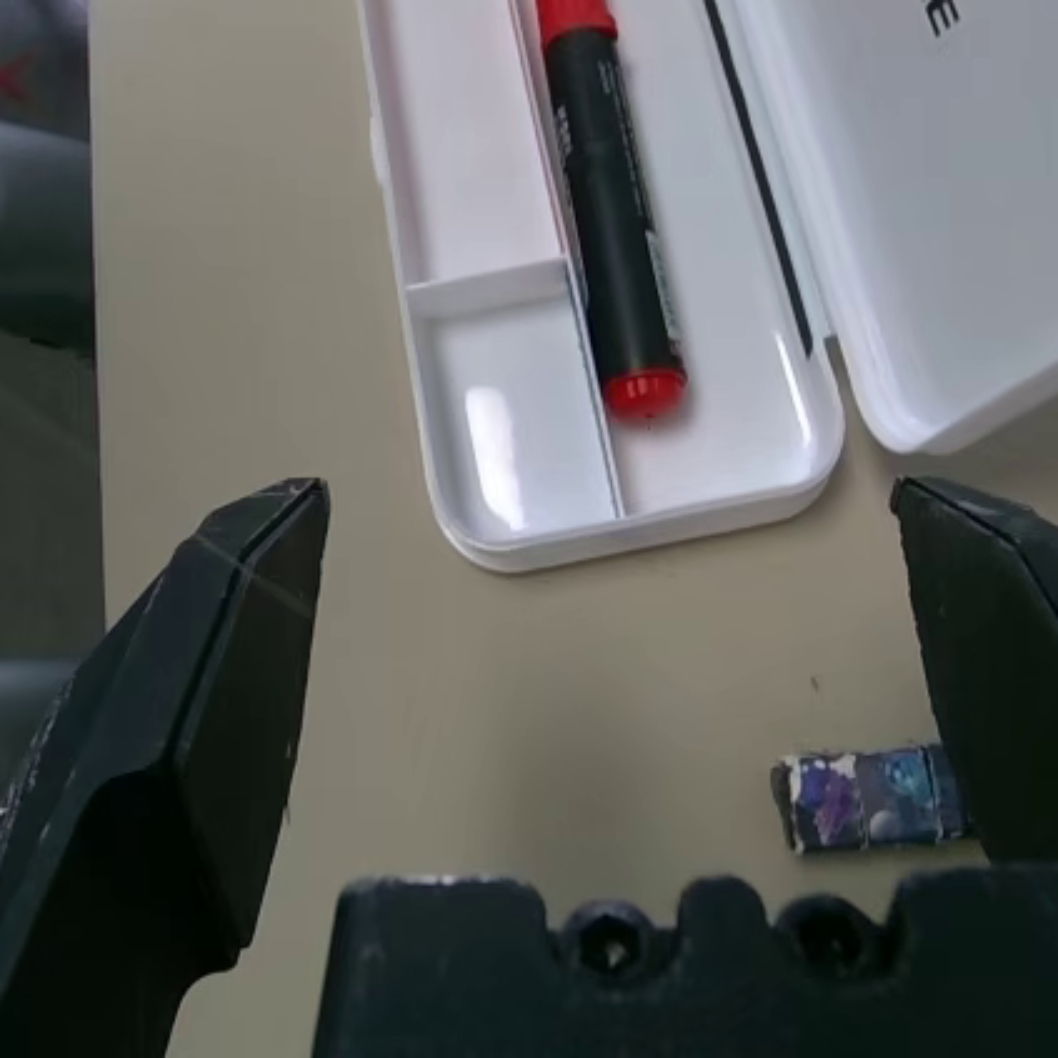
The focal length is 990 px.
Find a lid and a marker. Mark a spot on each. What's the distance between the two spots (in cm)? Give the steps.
Lid: at (1014, 126), depth ≈ 16.1 cm
Marker: at (641, 376), depth ≈ 20.5 cm
Offset across the image ≈ 6.8 cm
Depth offset = 20.5 − 16.1 = 4.4 cm
Total distance = √(offset across the image² + depth offset²) = √(6.8² + 4.4²) = 8.1 cm
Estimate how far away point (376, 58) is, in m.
0.250
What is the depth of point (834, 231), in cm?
20.8
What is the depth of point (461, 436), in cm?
22.0
